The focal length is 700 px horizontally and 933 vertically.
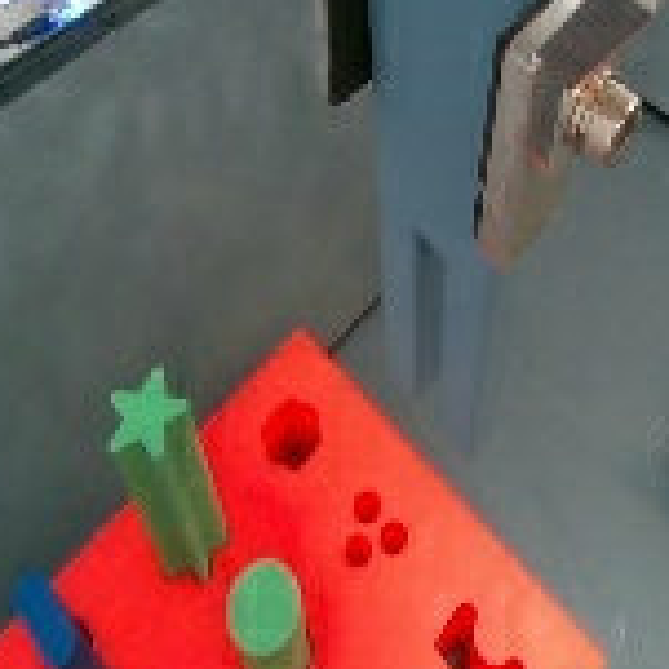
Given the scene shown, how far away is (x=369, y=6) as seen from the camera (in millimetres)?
143

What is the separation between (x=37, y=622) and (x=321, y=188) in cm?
27.0

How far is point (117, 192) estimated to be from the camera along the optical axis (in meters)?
0.423

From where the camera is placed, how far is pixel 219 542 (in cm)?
37.9

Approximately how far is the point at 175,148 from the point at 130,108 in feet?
0.103

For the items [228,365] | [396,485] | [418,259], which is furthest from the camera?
[228,365]

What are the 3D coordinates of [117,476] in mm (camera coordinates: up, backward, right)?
(-63, -430, -129)

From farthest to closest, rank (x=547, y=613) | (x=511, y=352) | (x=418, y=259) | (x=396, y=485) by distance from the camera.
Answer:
(x=511, y=352), (x=396, y=485), (x=547, y=613), (x=418, y=259)

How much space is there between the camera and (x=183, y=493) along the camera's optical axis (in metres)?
0.333

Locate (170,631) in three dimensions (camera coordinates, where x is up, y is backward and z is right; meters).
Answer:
(-0.113, -0.368, -0.083)

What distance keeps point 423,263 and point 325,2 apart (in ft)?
0.230

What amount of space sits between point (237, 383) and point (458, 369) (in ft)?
0.938

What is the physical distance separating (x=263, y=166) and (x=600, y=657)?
0.301 meters

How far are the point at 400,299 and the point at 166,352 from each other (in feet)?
0.874

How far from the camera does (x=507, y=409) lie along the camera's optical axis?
0.473 metres

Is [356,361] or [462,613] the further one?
[356,361]

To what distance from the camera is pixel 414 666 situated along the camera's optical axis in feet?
1.153

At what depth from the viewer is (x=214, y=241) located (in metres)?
0.453

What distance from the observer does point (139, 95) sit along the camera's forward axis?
16.85 inches

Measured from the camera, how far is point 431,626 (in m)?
0.359

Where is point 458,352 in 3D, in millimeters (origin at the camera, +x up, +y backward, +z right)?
(-4, -192, 35)

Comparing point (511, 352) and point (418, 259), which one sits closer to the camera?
point (418, 259)

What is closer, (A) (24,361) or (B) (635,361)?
(A) (24,361)
